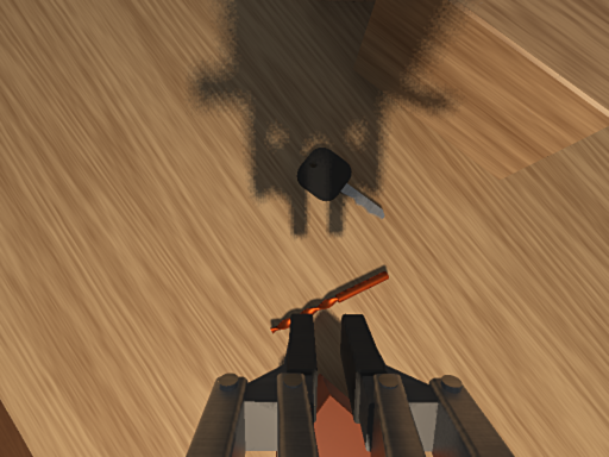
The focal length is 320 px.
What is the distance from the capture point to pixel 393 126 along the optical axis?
188mm

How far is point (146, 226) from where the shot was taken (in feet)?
0.544

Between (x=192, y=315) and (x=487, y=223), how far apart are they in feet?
0.551

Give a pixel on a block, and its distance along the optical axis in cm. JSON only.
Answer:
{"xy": [494, 73], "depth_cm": 13.7}

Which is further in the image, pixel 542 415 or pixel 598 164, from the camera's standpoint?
pixel 598 164

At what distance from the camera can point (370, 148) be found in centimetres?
18.4

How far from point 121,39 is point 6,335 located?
6.58 inches

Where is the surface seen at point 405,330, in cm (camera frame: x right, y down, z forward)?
(5.2, 5.3, 16.6)

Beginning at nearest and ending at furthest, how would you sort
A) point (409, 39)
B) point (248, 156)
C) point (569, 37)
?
point (569, 37)
point (409, 39)
point (248, 156)

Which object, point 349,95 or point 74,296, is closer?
point 74,296

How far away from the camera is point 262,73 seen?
18.8 centimetres

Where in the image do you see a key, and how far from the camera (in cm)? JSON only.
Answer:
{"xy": [332, 180], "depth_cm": 17.5}

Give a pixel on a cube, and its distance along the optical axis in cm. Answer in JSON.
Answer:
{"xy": [336, 424], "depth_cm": 12.5}

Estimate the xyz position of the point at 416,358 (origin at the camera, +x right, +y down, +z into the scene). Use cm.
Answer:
(5.8, 6.7, 16.4)

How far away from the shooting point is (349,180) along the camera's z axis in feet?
0.576

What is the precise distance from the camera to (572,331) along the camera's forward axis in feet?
0.568

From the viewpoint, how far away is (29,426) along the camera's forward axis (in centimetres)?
14.5

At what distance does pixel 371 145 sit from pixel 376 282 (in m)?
0.078

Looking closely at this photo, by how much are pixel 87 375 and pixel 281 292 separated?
99mm

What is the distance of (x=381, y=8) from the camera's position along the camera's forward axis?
5.82 inches
